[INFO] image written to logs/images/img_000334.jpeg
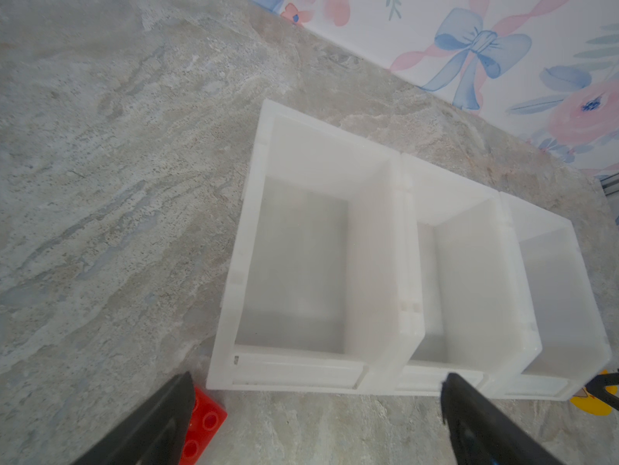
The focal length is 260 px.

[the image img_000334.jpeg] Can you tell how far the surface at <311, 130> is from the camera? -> 200 mm
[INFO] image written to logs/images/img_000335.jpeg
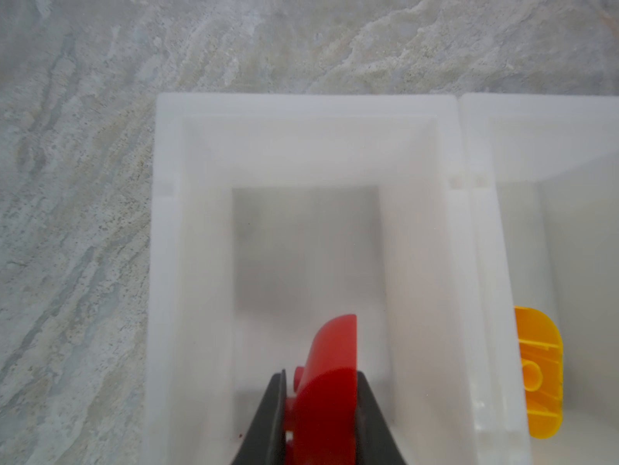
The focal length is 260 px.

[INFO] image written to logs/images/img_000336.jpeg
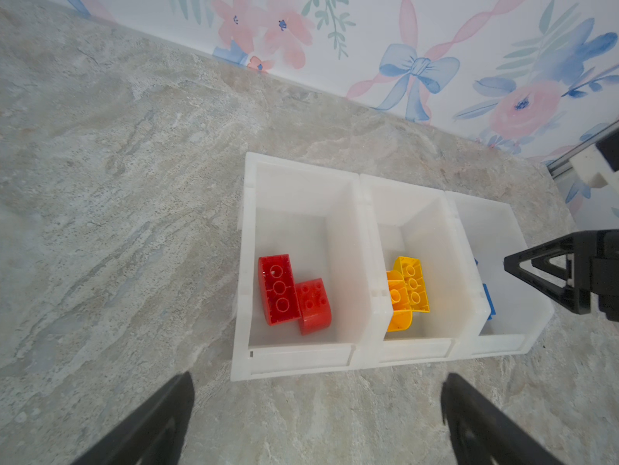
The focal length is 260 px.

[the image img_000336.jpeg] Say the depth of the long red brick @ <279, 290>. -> 267 mm
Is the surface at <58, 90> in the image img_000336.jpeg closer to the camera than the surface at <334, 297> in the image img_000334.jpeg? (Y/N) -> N
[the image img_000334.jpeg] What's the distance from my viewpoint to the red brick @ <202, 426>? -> 163 mm
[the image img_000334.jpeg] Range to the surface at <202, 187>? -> 236 mm
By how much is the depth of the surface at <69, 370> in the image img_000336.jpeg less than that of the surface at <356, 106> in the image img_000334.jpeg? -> 143 mm
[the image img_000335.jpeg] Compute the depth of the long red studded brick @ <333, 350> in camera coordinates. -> 84 mm
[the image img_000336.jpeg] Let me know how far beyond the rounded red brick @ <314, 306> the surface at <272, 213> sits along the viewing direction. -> 53 mm
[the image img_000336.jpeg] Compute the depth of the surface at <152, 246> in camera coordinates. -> 262 mm
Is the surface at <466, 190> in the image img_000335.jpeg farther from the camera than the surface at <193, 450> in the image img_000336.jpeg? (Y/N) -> N
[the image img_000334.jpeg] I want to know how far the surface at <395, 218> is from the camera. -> 199 mm
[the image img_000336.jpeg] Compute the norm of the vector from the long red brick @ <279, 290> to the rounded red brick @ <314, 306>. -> 38 mm
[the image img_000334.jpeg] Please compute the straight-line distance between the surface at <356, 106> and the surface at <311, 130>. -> 180 mm
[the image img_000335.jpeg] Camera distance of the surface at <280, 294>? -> 167 mm
